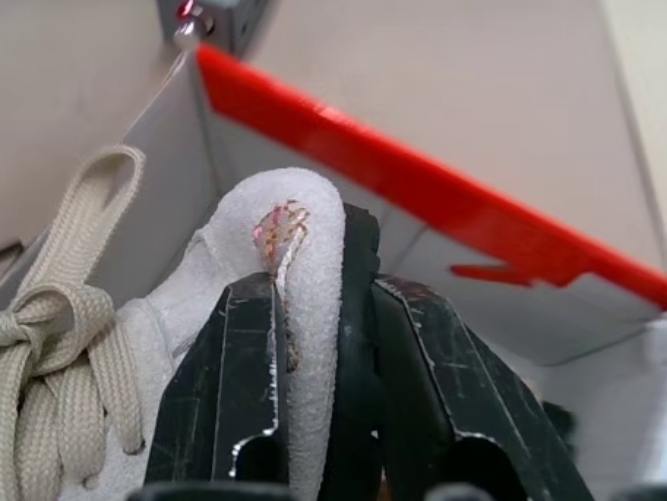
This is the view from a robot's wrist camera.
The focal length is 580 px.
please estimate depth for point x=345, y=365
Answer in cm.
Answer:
around 8.5 cm
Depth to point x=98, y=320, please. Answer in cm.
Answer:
around 10.4 cm
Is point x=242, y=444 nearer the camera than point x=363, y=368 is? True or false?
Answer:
true
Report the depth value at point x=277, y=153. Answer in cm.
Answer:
around 17.3 cm
